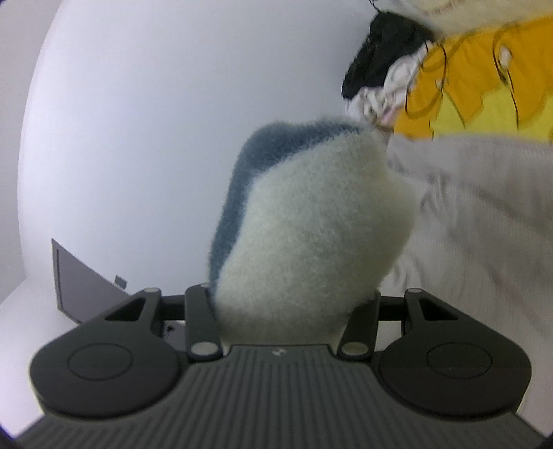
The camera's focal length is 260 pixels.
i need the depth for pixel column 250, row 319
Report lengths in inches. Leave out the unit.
3.3
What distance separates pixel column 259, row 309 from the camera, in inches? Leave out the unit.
3.3
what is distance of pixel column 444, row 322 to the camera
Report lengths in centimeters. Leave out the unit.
6.0
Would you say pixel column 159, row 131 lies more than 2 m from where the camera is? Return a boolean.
False
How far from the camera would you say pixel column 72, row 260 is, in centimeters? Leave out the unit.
125.5
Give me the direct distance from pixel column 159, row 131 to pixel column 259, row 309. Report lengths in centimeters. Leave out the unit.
115.7
